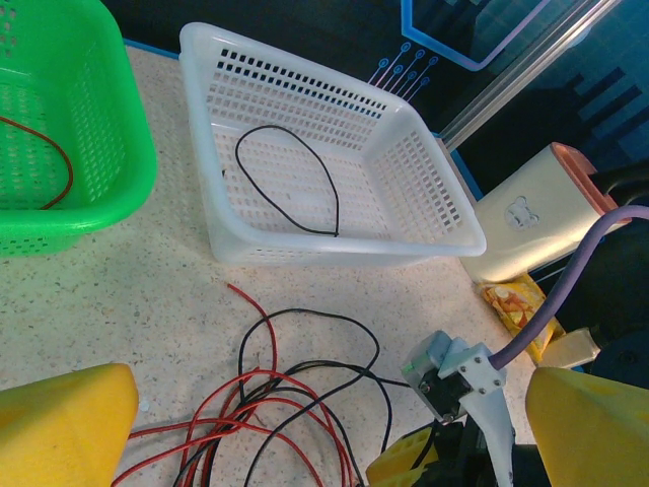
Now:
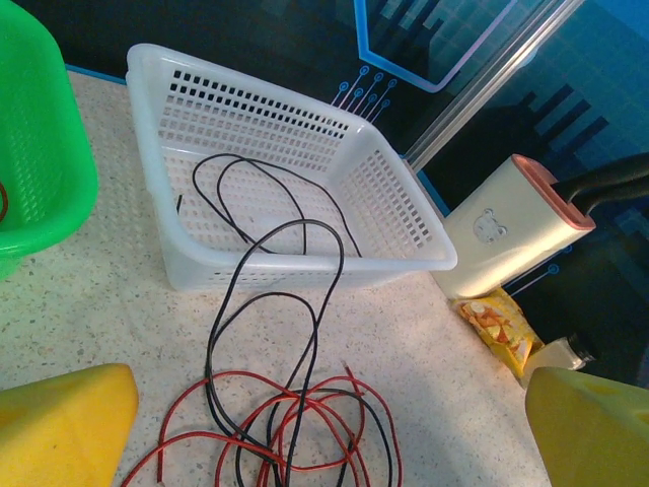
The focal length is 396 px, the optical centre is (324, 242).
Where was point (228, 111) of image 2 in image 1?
[271, 88]
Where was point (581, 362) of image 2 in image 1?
[598, 352]
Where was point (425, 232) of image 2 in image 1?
[456, 217]
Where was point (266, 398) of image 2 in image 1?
[296, 365]
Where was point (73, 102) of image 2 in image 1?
[133, 84]
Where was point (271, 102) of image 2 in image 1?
[312, 81]
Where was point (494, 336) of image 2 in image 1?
[516, 321]
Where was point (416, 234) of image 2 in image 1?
[446, 219]
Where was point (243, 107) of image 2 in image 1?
[285, 85]
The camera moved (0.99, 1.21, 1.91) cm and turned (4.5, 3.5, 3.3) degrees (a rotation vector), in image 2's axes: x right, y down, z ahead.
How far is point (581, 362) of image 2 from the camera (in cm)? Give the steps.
Same point in image 1: (598, 352)
Lens distortion: small
With the camera's turn undone = (598, 352) rotated by (-4.5, -3.5, -3.3) degrees = (576, 366)
Shift in x = 576 - 581 = -5 px, too small to triangulate
Estimated depth: about 52.2 cm
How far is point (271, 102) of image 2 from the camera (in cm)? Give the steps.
Same point in image 1: (312, 81)
Lens distortion: small
With the camera's turn undone = (312, 81) rotated by (-4.5, -3.5, -3.3) degrees = (280, 117)
Shift in y = 117 - 102 = 15 px
Pixels from centre = 117 - 242 = -125 px
Depth = (focal length * move down - pixels from centre * move ahead) / shift = (396 * 1.21 - (-125) * 1.91) / 15 = (479.16 - (-238.75)) / 15 = 717.91 / 15 = 47.9 cm
